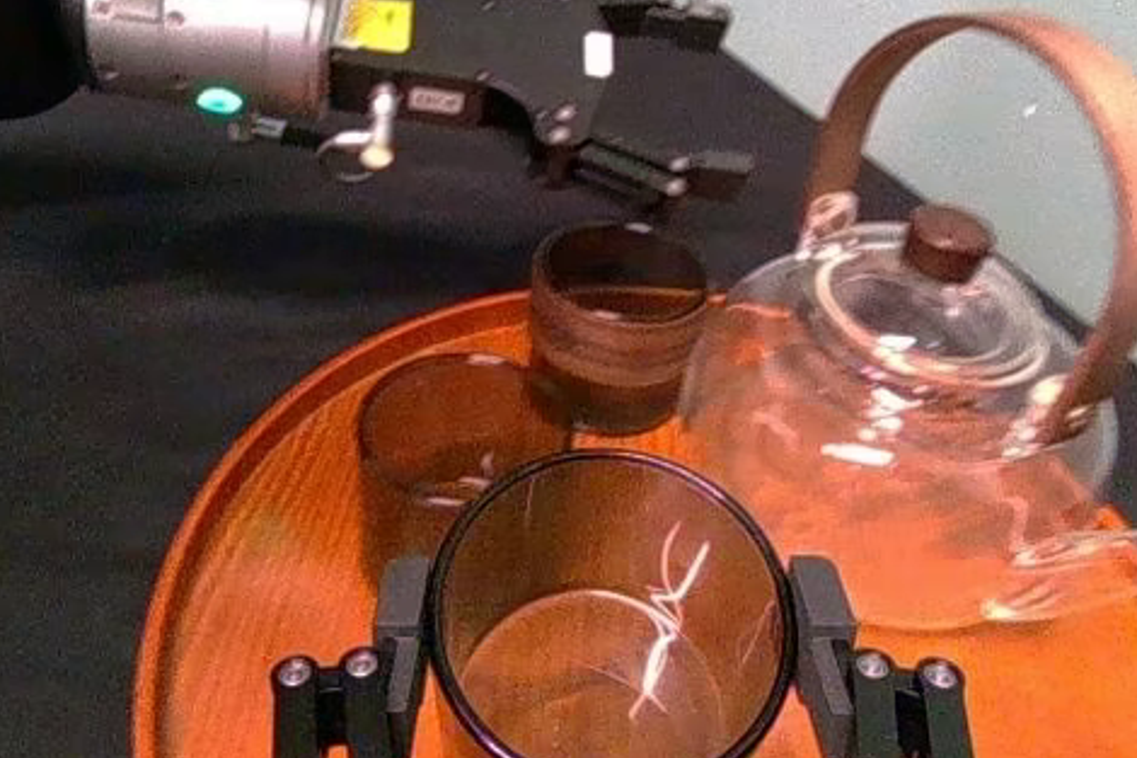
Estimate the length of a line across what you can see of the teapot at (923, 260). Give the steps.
True size ≈ 18.7 cm
Edge pixels: (895, 32), (969, 623)
Apparent size = √((969 − 895)² + (623 − 32)²) = 596 px
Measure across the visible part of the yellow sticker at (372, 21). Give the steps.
True size ≈ 2.4 cm
Edge pixels: (347, 16), (413, 29)
Apparent size = √((413 − 347)² + (29 − 16)²) = 67 px
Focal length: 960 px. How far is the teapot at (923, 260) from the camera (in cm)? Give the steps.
Distance from the camera = focal length × true size ÷ apparent size = 960 × 18.7 ÷ 596 = 30.1 cm
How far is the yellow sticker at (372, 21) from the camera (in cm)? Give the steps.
Distance from the camera = focal length × true size ÷ apparent size = 960 × 2.4 ÷ 67 = 34.4 cm
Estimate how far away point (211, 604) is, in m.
0.300
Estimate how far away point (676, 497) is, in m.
0.195
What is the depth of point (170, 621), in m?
0.289
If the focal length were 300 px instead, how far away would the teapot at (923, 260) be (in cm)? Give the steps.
Distance from the camera = focal length × true size ÷ apparent size = 300 × 18.7 ÷ 596 = 9.4 cm
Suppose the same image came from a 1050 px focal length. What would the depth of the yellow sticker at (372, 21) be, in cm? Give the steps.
Distance from the camera = focal length × true size ÷ apparent size = 1050 × 2.4 ÷ 67 = 37.6 cm
